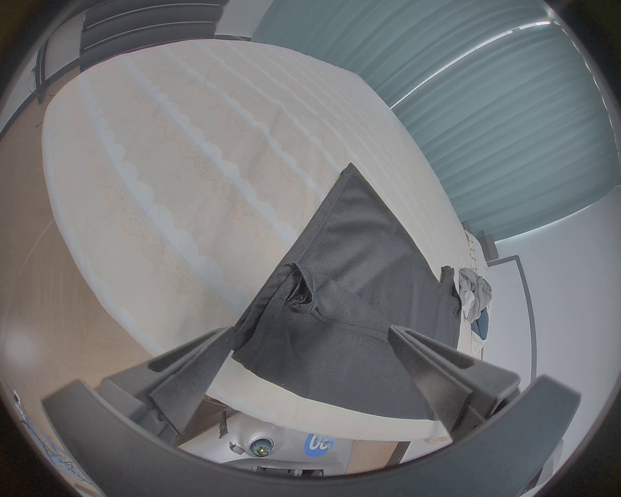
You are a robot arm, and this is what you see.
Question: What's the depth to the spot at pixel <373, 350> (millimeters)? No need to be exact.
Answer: about 180 millimetres

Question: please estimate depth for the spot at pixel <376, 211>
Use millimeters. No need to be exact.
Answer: about 260 millimetres

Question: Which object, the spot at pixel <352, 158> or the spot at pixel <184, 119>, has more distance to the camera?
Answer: the spot at pixel <352, 158>

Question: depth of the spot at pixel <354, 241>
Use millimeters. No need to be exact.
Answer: about 213 millimetres

